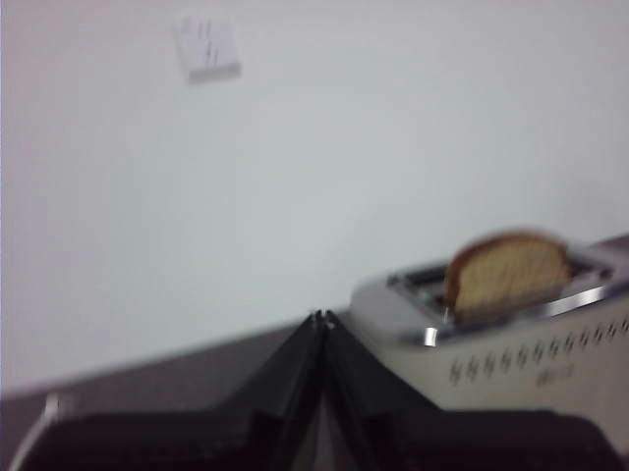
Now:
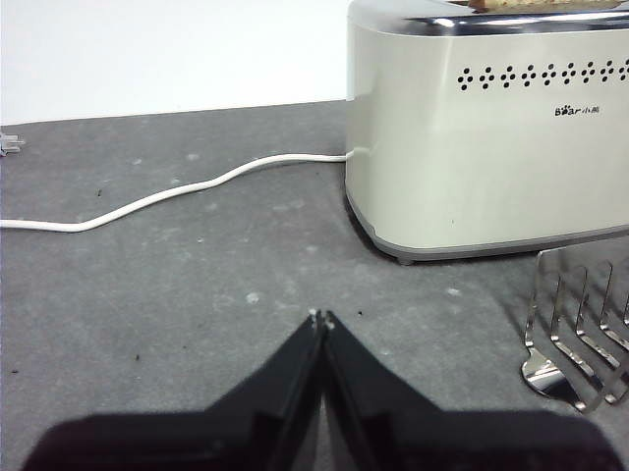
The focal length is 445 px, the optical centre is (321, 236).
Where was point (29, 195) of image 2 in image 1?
out of view
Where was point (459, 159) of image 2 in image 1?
hidden
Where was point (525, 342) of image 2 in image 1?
out of view
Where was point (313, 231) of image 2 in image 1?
out of view
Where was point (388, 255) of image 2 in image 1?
out of view
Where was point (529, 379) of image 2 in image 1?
out of view
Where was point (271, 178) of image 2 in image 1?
hidden
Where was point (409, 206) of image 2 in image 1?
out of view
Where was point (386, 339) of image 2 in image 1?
out of view
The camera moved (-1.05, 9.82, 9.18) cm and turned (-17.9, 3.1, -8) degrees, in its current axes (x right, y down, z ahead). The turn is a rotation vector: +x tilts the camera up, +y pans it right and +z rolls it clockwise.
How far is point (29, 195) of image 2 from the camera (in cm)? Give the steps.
Match in image 1: out of view, so can't triangulate
Estimated depth ≈ 47.9 cm
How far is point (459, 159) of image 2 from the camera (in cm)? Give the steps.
Match in image 1: hidden, so can't triangulate
Estimated depth ≈ 29.6 cm
